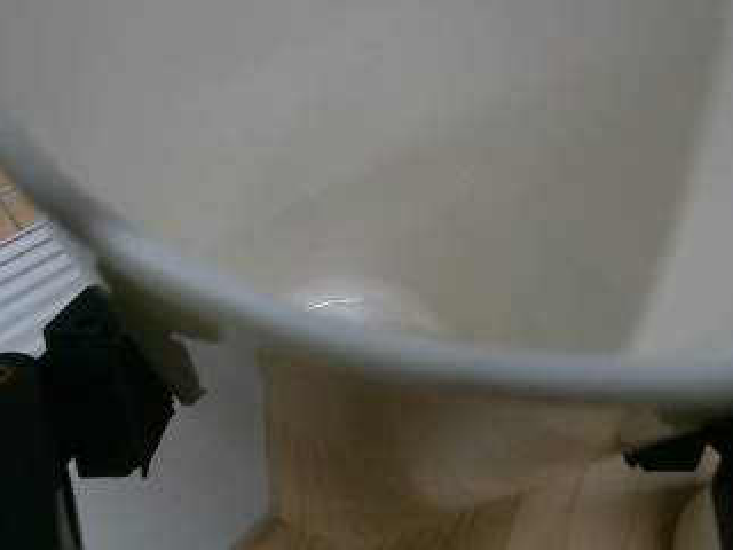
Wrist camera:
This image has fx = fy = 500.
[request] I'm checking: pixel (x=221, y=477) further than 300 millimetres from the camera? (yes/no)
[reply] No
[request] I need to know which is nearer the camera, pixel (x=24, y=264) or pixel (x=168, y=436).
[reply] Pixel (x=168, y=436)
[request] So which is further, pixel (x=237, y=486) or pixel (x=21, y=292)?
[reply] Pixel (x=21, y=292)
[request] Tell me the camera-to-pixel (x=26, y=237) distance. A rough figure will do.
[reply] 193 millimetres
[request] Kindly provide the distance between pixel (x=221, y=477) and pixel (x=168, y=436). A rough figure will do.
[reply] 22 millimetres
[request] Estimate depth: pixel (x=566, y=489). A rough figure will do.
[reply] 164 millimetres
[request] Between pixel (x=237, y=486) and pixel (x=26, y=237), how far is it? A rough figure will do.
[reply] 136 millimetres
